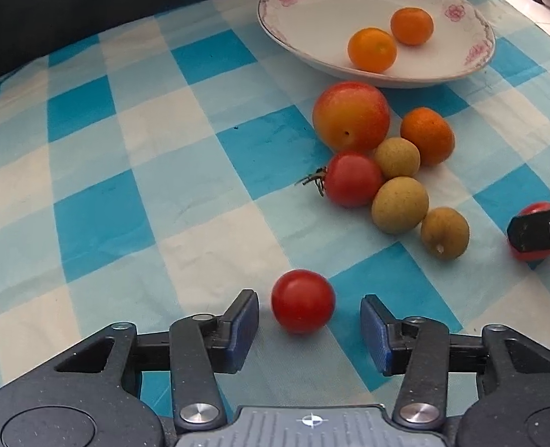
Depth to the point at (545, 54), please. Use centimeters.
That's 25.0 centimeters.
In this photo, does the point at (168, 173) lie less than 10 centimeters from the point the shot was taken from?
No
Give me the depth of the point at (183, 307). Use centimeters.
It's roughly 16.8 centimeters from the lens.
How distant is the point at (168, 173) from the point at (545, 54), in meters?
Straight line: 0.336 meters.
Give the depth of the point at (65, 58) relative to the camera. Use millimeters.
Maybe 281 millimeters.
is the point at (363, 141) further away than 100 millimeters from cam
Yes
